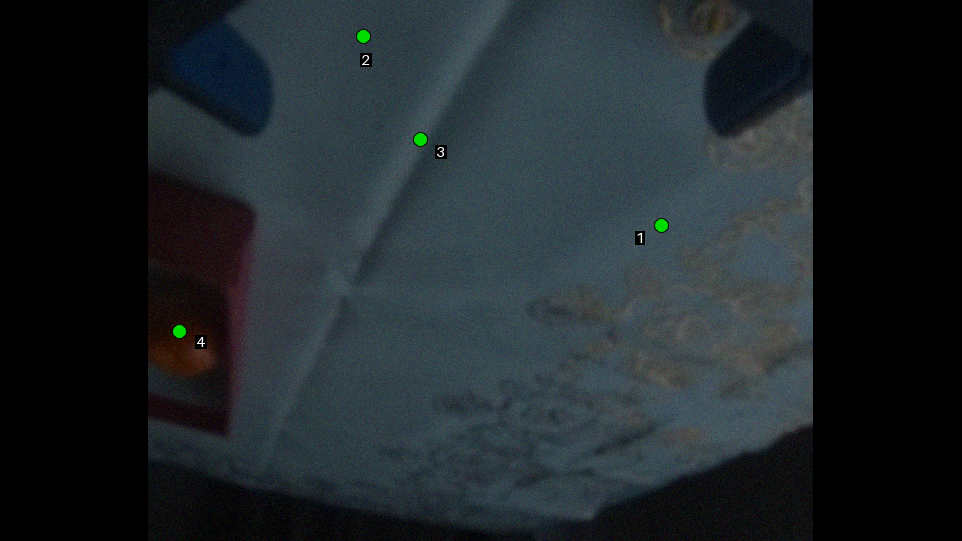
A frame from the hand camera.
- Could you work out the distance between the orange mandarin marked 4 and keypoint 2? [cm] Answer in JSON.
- {"result_cm": 16.4}
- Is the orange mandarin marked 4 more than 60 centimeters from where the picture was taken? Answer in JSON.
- {"result": false}
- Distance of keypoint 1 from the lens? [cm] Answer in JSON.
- {"result_cm": 22.1}
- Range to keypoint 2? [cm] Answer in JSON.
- {"result_cm": 16.6}
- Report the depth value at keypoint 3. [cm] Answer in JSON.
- {"result_cm": 19.9}
